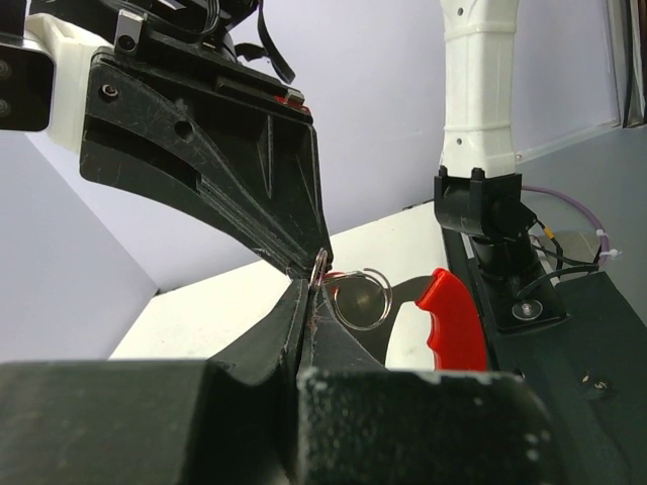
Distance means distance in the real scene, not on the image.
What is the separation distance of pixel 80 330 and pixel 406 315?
66.5cm

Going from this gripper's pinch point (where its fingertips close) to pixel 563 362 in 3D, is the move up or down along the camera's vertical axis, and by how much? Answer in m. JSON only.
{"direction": "down", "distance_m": 0.090}

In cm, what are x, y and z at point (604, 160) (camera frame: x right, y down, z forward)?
(41.7, -12.8, 58.0)

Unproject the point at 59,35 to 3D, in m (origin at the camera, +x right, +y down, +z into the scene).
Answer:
(-0.113, -0.091, 0.170)

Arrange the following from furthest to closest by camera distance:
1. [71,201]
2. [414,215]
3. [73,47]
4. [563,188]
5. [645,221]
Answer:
[71,201] > [414,215] > [563,188] > [645,221] > [73,47]

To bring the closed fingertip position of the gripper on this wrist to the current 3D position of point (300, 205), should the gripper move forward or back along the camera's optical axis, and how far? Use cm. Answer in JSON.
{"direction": "forward", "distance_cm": 2.0}

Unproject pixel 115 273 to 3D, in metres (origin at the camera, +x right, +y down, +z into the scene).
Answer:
(-0.476, 0.061, 0.915)

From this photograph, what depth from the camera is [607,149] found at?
60.0cm

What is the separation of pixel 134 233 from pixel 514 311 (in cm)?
82.2

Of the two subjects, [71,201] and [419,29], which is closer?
[419,29]

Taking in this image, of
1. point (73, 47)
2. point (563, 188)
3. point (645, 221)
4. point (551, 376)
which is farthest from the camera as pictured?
point (563, 188)

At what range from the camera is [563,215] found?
20.79 inches

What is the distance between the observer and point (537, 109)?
0.652 meters

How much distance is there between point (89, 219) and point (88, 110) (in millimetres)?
847

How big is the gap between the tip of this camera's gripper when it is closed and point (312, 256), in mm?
17

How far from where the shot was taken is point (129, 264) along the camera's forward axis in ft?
3.158

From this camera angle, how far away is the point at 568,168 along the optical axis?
60.5 centimetres

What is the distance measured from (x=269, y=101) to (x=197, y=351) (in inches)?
23.11

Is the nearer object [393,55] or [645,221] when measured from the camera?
[645,221]

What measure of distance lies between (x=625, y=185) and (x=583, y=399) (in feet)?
1.093

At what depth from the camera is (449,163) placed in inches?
16.67

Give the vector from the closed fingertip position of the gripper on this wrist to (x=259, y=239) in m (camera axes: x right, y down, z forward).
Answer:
(-0.021, -0.020, 0.019)

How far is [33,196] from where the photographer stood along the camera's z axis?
0.787 meters

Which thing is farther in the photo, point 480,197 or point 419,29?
point 419,29

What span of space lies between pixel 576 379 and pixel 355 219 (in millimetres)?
534

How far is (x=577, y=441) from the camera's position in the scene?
311 mm

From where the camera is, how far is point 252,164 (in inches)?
6.66
